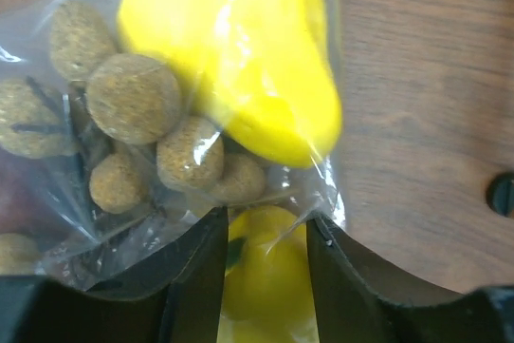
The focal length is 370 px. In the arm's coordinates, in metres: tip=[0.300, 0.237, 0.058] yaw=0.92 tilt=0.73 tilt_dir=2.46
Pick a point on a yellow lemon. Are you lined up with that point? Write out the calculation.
Yellow lemon: pixel (266, 269)
Going straight down, the gripper lands at: (265, 215)
Offset right in the picture ~ 0.000 m
Offset up in the picture ~ -0.015 m
Picture right, in the arm's axes = (cos(yaw), sin(yaw)) = (cos(0.92), sin(0.92)) = (0.606, 0.796)
Picture up, in the arm's axes = (-sin(yaw), cos(yaw)) = (-0.796, 0.606)
Move = offset right * picture right + offset up * picture up = 0.000 * (0.606, 0.796) + (-0.015) * (-0.796, 0.606) = (0.012, -0.009) m
Goal = tip + move = (0.300, 0.237) + (0.012, -0.009) = (0.312, 0.228) m
Distance to move = sqrt(0.012**2 + (-0.009)**2) = 0.015 m
Lined up (within 0.02 m)? 0.015 < 0.02, so yes
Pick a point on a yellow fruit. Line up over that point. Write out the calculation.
Yellow fruit: pixel (244, 42)
Going straight down, the gripper lands at: (265, 215)
Offset right in the picture ~ -0.007 m
Offset up in the picture ~ 0.064 m
Picture right, in the arm's axes = (cos(yaw), sin(yaw)) = (cos(0.92), sin(0.92)) = (0.606, 0.796)
Picture up, in the arm's axes = (-sin(yaw), cos(yaw)) = (-0.796, 0.606)
Move = offset right * picture right + offset up * picture up = -0.007 * (0.606, 0.796) + 0.064 * (-0.796, 0.606) = (-0.055, 0.033) m
Goal = tip + move = (0.300, 0.237) + (-0.055, 0.033) = (0.245, 0.270) m
Distance to move = sqrt((-0.055)**2 + 0.033**2) = 0.064 m
Already lined up (within 0.02 m)? 0.064 >= 0.02, so no
